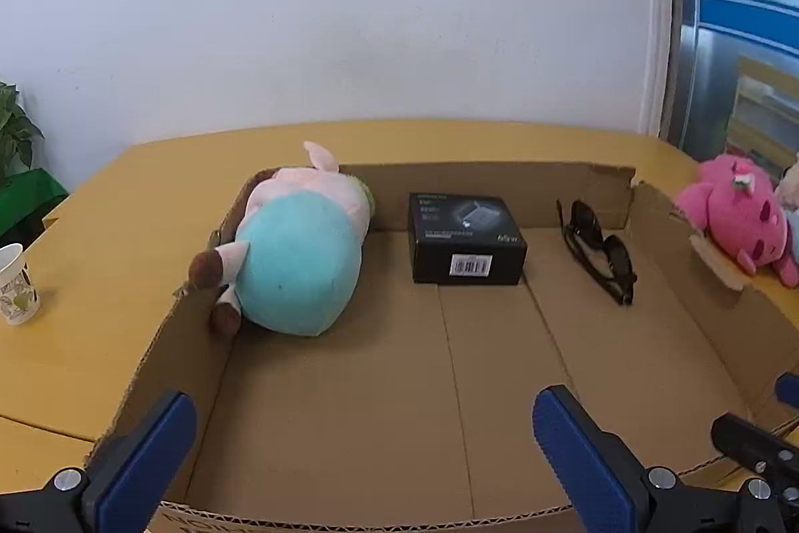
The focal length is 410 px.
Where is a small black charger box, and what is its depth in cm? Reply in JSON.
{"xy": [463, 240], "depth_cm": 34.0}
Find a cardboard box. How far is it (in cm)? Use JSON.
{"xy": [379, 438], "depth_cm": 23.9}
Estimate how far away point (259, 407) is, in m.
0.260
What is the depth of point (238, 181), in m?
0.603
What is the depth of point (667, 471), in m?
0.061
